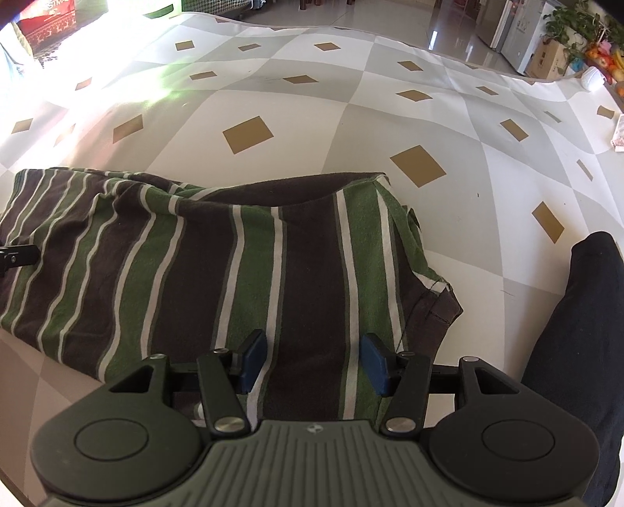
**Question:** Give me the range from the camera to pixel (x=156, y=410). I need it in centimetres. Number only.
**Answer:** 5.7

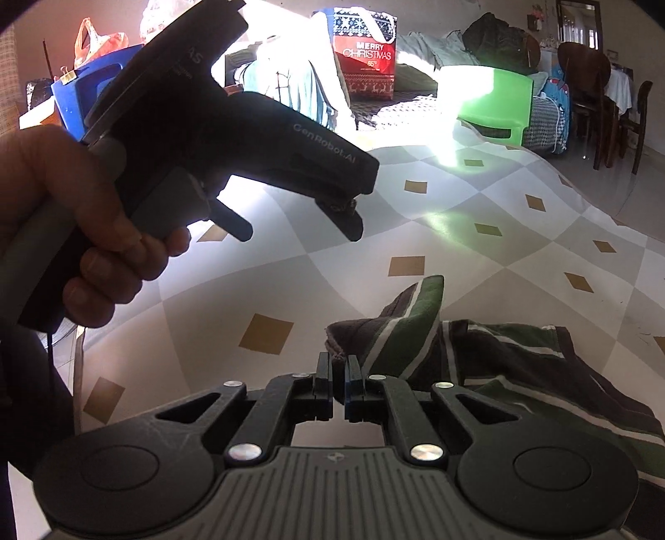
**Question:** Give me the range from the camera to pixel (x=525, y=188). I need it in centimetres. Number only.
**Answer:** 52.8

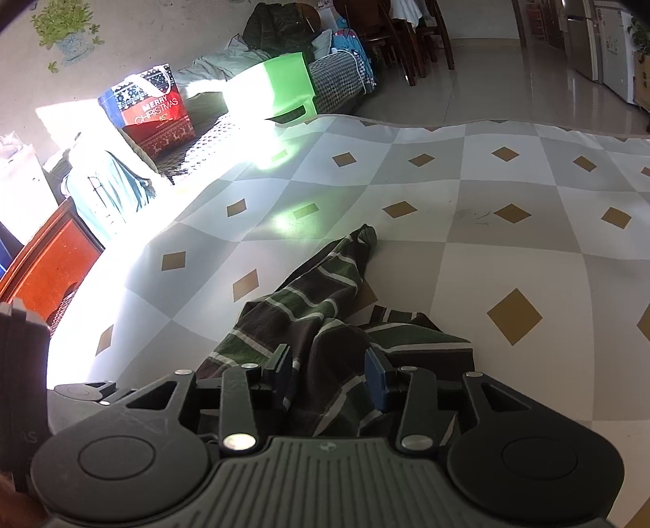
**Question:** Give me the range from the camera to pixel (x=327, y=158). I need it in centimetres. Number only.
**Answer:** 63.3

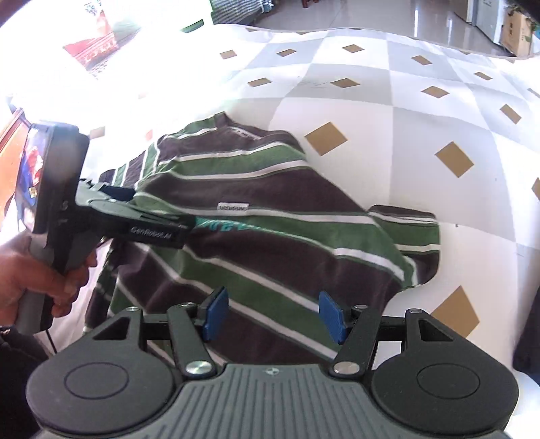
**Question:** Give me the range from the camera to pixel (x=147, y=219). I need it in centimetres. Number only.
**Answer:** 18.5

